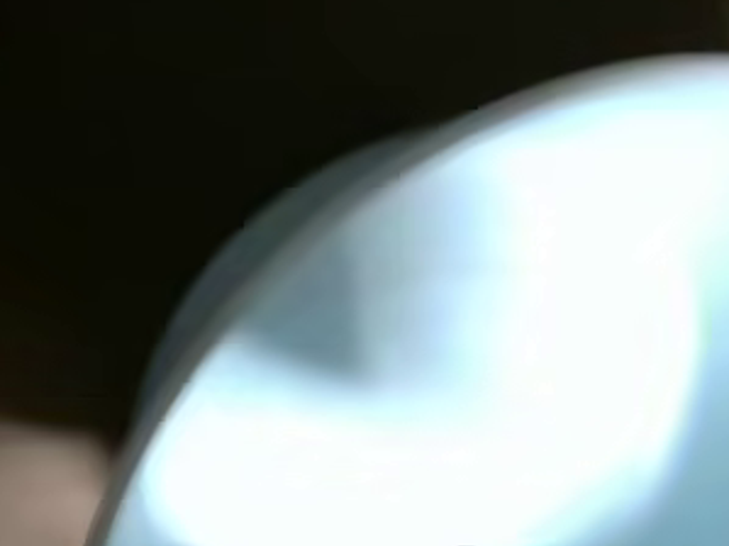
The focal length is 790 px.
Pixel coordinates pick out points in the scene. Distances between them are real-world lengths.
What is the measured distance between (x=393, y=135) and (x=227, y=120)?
24 millimetres

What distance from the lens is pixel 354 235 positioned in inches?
4.50

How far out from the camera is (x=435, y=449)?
132 mm

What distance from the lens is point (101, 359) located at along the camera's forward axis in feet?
0.363

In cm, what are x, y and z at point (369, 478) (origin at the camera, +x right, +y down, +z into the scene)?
(0.0, 3.4, 12.9)

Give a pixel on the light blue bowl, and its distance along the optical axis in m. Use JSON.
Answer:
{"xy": [610, 315], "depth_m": 0.135}

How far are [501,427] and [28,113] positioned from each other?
3.48 inches

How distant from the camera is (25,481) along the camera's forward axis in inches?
4.38

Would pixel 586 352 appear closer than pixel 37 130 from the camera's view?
No

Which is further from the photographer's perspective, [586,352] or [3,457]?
[586,352]

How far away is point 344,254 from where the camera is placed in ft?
0.377

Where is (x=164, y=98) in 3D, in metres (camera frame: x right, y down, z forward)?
(-0.027, -0.023, 0.104)

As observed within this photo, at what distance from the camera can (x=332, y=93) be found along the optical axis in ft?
0.369

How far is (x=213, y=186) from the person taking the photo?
110 millimetres

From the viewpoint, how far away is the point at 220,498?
120 millimetres

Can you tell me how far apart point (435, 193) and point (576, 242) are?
2.6cm

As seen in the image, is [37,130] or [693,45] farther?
[693,45]

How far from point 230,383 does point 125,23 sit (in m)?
0.052
